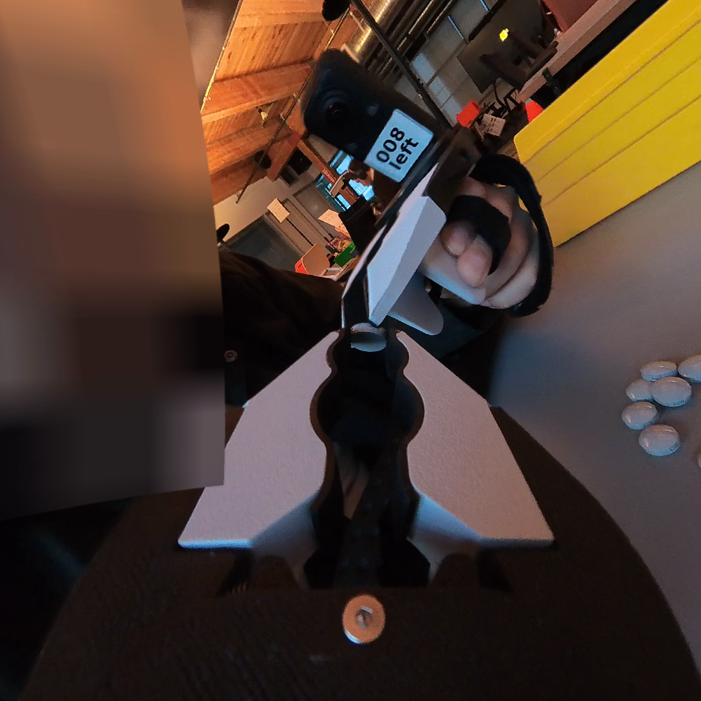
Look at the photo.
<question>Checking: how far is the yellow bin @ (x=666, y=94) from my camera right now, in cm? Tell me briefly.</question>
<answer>29.2 cm from the camera.</answer>
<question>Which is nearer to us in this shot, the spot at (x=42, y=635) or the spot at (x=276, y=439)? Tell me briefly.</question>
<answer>The spot at (x=276, y=439), by the look of it.</answer>
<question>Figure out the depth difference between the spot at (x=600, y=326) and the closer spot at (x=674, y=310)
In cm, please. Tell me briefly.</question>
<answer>4.1 cm more distance.</answer>
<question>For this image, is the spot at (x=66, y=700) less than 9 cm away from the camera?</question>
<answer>Yes.</answer>
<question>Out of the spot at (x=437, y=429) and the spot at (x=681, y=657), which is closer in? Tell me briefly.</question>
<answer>The spot at (x=681, y=657) is the nearer one.</answer>
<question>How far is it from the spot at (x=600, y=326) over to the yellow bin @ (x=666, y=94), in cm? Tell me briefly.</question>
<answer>Around 20.8 cm.</answer>
